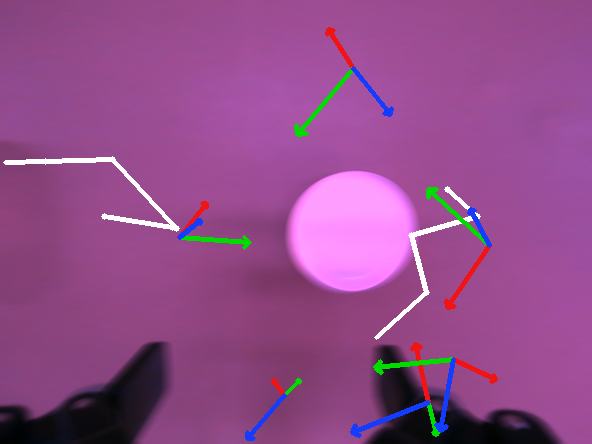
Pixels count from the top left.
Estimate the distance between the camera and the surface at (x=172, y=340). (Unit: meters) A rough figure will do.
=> 0.59 meters.
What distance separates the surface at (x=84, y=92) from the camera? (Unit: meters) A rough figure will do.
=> That's 0.52 meters.
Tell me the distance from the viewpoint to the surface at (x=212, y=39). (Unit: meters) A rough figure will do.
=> Approximately 0.51 meters.
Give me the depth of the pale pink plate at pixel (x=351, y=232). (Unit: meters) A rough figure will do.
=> 0.56 meters.
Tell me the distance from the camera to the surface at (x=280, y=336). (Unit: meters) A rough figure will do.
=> Approximately 0.59 meters.
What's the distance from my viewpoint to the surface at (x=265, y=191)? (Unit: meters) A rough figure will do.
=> 0.55 meters.
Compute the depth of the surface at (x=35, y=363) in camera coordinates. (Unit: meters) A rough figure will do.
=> Around 0.60 meters.
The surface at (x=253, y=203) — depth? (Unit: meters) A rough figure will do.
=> The surface at (x=253, y=203) sits about 0.55 meters away.
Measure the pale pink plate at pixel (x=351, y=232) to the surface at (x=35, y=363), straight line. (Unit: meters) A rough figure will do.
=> roughly 0.57 meters
